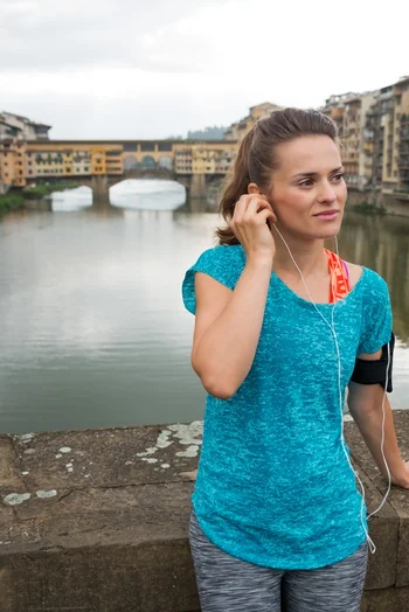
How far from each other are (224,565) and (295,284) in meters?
0.44

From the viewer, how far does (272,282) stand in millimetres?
1089

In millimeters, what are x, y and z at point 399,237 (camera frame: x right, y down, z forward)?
(7300, -2565, 26331)

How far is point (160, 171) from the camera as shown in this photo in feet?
190

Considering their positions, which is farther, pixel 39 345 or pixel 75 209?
pixel 75 209

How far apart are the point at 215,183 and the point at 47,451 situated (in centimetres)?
5628

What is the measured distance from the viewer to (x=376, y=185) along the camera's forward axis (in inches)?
1613

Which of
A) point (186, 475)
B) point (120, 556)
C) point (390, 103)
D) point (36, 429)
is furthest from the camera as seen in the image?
point (390, 103)

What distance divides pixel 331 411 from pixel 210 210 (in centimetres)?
4163

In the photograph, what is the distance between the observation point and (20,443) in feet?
5.62

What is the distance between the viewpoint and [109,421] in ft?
26.0

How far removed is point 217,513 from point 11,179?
5445 centimetres

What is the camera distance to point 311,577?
3.49 feet

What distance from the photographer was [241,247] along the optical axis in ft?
3.68

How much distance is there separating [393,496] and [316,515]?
1.45ft

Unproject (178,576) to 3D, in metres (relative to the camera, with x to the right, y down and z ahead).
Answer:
(-0.05, 0.50, 1.30)

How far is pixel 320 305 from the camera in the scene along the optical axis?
109cm

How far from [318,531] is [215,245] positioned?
0.49 m

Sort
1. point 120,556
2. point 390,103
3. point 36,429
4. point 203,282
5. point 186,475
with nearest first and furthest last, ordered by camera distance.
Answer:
1. point 203,282
2. point 120,556
3. point 186,475
4. point 36,429
5. point 390,103

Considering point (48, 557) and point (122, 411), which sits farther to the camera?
point (122, 411)

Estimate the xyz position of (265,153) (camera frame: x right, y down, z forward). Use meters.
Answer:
(0.10, -0.24, 1.10)

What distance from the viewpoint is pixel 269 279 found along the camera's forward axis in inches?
40.5

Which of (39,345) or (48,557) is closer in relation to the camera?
(48,557)
